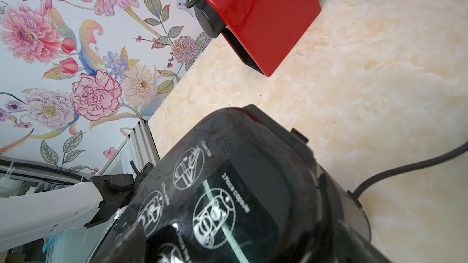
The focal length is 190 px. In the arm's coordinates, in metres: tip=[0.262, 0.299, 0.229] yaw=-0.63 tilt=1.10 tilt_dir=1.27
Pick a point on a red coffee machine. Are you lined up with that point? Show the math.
Red coffee machine: pixel (261, 14)
Going straight down, the gripper lands at: (240, 236)
Error right in the picture ≈ -0.020 m, ignoring height (the point only appears right of the landing spot because of the viewpoint)
Error up in the picture ≈ 0.346 m
Picture right, in the arm's axes = (cos(yaw), sin(yaw)) = (cos(-0.63), sin(-0.63)) = (0.808, -0.589)
Picture up, in the arm's axes = (-sin(yaw), cos(yaw)) = (0.589, 0.808)
Move = error right × picture right + error up × picture up = -0.020 × (0.808, -0.589) + 0.346 × (0.589, 0.808) = (0.188, 0.291) m
Target = tip + move = (0.262, 0.299) + (0.188, 0.291) = (0.450, 0.590) m
Length of the move = √(0.188² + 0.291²) = 0.346 m
Lined up (within 0.02 m)? 0.346 ≥ 0.02, so no
